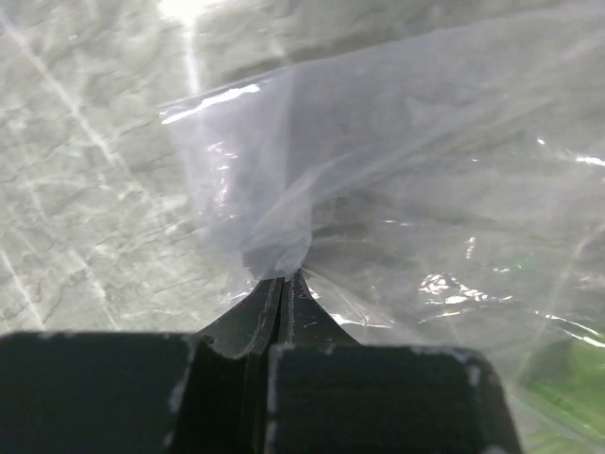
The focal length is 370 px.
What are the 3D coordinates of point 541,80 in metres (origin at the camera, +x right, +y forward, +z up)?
(0.070, 0.106, 0.043)

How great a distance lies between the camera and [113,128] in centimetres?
12.0

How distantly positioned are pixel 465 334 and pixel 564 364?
0.166 ft

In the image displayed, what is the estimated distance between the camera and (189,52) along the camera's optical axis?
106 mm

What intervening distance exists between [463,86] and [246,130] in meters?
0.067

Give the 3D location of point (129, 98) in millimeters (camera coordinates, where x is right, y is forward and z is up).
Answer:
(-53, 114, 41)

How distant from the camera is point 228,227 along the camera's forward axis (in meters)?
0.140

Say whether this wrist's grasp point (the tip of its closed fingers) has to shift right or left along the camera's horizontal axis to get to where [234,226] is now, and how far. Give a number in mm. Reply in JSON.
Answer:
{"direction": "left", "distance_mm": 19}

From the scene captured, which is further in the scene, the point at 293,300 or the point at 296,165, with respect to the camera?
the point at 296,165

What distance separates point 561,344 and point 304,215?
132mm

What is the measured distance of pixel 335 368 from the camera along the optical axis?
0.032 metres

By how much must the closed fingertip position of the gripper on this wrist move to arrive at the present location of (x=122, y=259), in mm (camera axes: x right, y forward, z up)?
(-68, 2, 5)

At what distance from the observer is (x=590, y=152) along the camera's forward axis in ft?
0.387

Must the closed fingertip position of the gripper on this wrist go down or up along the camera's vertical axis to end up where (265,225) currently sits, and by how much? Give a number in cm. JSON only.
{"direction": "up", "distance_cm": 1.9}

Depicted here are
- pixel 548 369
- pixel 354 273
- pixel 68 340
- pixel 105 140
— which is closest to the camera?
pixel 68 340

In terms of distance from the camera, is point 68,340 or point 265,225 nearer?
point 68,340

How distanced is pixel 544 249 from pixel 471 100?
0.069 meters

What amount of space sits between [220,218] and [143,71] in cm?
5.5

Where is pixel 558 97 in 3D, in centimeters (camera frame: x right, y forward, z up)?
(7.6, 10.9, 3.9)

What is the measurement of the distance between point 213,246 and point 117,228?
0.037 metres

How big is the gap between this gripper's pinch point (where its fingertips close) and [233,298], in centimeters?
3.0

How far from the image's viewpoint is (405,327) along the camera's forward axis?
0.541 ft

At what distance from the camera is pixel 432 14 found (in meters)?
0.098

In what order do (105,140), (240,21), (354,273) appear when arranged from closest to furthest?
1. (240,21)
2. (105,140)
3. (354,273)

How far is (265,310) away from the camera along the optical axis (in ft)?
0.314

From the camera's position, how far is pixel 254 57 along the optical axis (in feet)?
0.347

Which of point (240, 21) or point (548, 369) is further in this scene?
point (548, 369)
